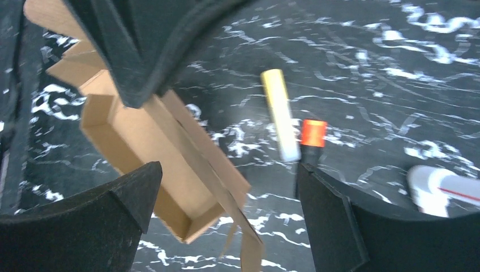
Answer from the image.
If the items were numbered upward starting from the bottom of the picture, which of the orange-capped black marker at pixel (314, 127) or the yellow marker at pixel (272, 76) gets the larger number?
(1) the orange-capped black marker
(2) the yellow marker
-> 2
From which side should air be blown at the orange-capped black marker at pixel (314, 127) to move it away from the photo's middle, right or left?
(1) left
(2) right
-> 1
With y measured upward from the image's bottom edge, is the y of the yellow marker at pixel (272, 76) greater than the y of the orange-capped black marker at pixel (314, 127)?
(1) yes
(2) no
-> 1
